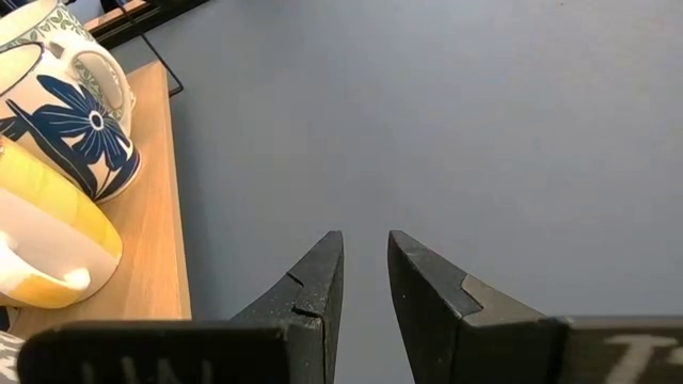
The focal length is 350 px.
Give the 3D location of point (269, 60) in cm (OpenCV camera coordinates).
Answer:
(-9.4, -17.5, 45.6)

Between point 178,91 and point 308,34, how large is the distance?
19.7 centimetres

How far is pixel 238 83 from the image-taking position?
447mm

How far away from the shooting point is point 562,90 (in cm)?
29.1

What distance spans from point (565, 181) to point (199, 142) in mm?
365

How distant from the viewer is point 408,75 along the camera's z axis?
0.359 m

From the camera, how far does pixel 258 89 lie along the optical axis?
0.427 m

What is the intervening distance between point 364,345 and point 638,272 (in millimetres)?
171

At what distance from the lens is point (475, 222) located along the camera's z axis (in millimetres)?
251

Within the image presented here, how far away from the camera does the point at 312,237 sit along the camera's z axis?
286 mm

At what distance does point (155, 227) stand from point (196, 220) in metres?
0.073

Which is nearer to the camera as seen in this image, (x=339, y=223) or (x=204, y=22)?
(x=339, y=223)

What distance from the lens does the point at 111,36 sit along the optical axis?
23.67 inches

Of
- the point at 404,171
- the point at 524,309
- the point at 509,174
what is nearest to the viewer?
the point at 524,309

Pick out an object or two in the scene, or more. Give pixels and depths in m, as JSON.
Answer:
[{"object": "yellow mug", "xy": [44, 235], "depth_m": 0.201}, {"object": "blue-flowered mug", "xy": [74, 107], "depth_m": 0.243}]

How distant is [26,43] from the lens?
0.751 feet

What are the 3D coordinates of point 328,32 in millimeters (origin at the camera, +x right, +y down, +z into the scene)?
(-16, -209, 451)

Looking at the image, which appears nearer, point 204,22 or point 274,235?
point 274,235
